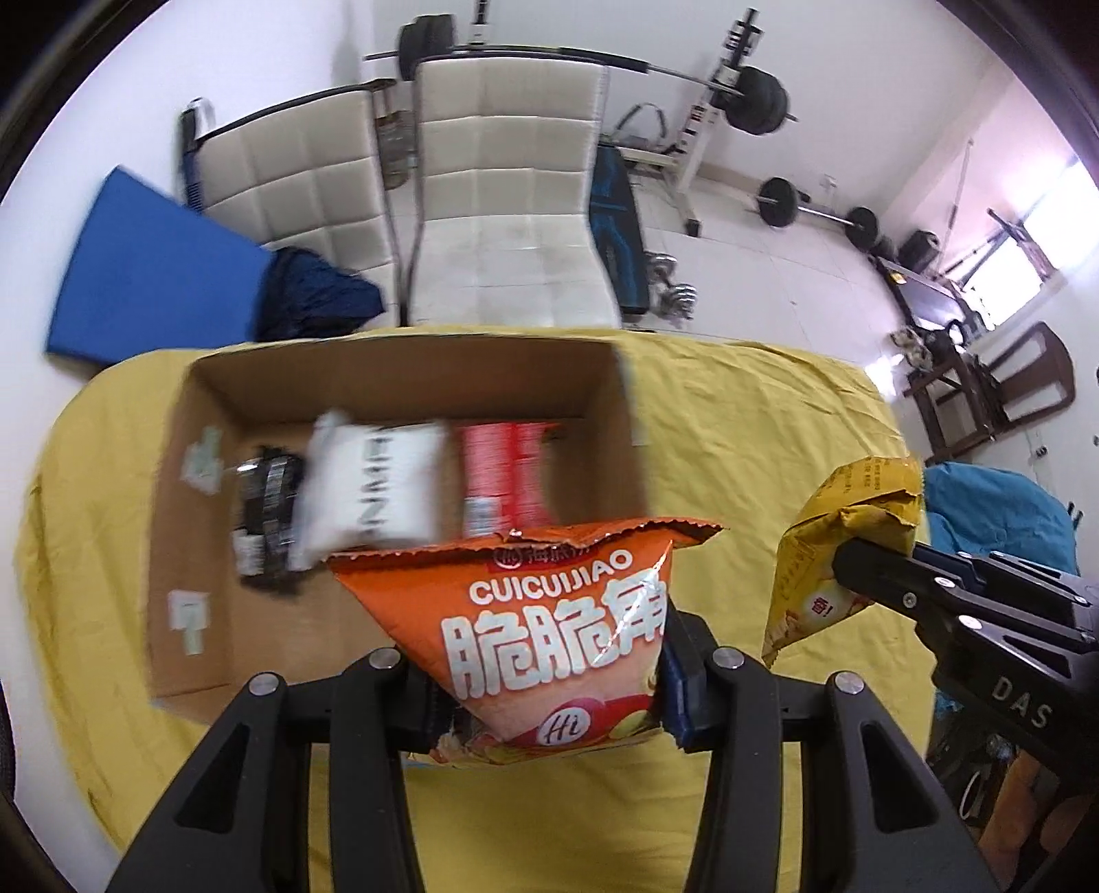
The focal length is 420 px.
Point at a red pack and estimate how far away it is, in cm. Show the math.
Pixel: (508, 474)
Edge pixels: (466, 481), (540, 478)
Size in the image = √((540 − 466)² + (481 − 478)²) = 74 px
Real size ≈ 5.7 cm
Distance = focal length × real size ÷ size in the image = 420 × 5.7 ÷ 74 = 32.4 cm
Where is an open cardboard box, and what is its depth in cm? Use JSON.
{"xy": [206, 522], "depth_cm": 25.4}
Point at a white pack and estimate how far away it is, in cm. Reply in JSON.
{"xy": [371, 481], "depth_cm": 27.5}
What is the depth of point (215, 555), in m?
0.262
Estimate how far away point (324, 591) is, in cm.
29.3
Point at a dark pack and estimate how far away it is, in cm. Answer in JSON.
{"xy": [264, 508], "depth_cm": 27.3}
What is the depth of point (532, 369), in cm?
31.0
